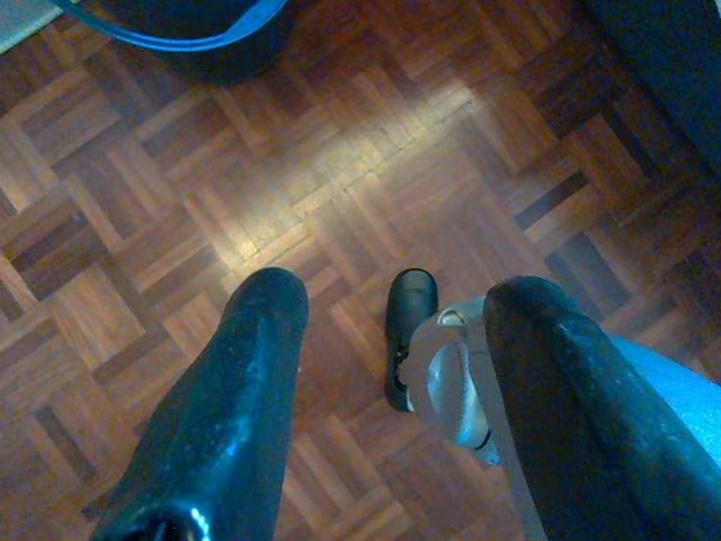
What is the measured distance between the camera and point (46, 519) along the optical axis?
2.093 ft

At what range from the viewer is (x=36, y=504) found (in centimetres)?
63.8

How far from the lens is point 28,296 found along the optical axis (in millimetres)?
649

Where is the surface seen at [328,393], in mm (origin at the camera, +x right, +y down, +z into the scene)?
(-45, 177, 648)

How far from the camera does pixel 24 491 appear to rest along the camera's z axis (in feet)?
2.096

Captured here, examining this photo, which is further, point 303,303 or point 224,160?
point 224,160

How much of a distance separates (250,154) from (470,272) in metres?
0.360

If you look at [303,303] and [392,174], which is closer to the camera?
[303,303]

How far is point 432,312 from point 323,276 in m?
0.161

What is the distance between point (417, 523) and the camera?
0.645m

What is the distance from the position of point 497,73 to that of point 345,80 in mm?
224

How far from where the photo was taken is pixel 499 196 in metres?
0.654

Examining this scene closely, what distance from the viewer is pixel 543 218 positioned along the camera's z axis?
0.655m

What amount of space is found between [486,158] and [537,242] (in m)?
0.144

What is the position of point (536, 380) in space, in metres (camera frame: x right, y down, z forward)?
(0.030, 0.019, 0.077)

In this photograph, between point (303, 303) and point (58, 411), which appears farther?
point (58, 411)

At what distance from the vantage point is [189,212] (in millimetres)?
654

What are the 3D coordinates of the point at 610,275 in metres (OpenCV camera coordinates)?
(0.365, 0.008, 0.653)

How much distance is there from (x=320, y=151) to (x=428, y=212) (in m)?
0.180

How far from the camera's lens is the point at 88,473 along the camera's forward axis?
2.097 ft
